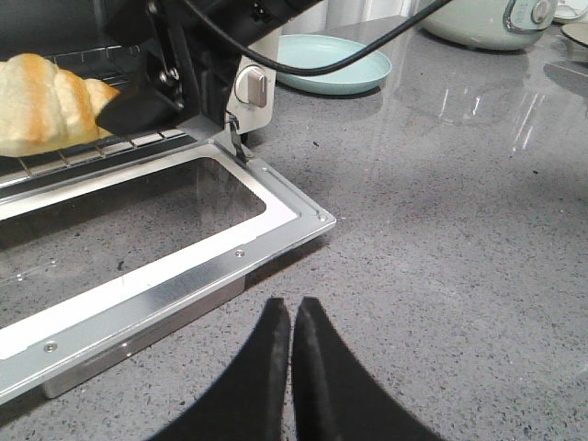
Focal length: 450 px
Question: Ranking the bread at (41,100) and the pale appliance at (478,20) by distance from the camera, which comes out farther?
Answer: pale appliance

Question: Tell me the distance from the viewpoint to point (60,341). [centimeters] Just the number.
Answer: 24.1

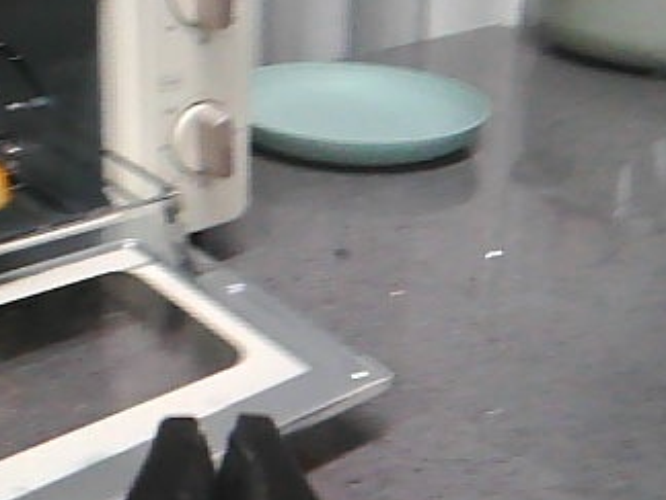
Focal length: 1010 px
Question: Ranking point (453,13) and point (309,120) by distance from the camera, which comes out farther?
Answer: point (453,13)

Question: Tell me the distance from the viewpoint to point (549,486). [centimeters] Just the number.
Answer: 39.1

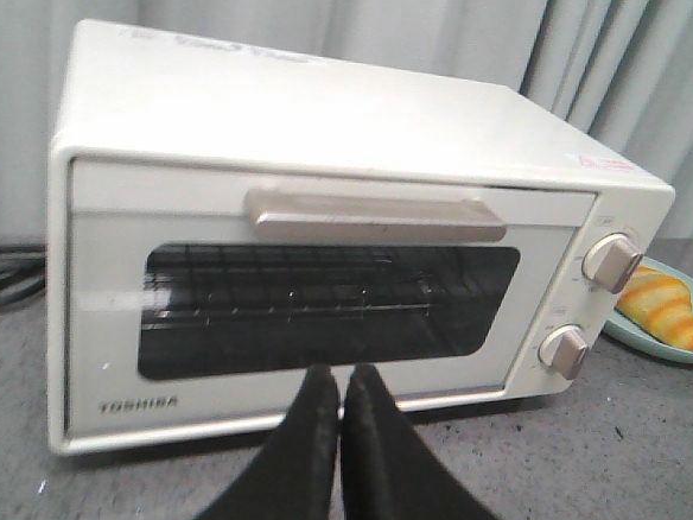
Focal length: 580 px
Question: Ranking the oven door handle at (373,214) and point (474,327) by distance from the camera, which comes out farther?
Answer: point (474,327)

Question: Tell me the distance from the viewpoint to point (150,19). [centimeters] Just the number.
Answer: 48.8

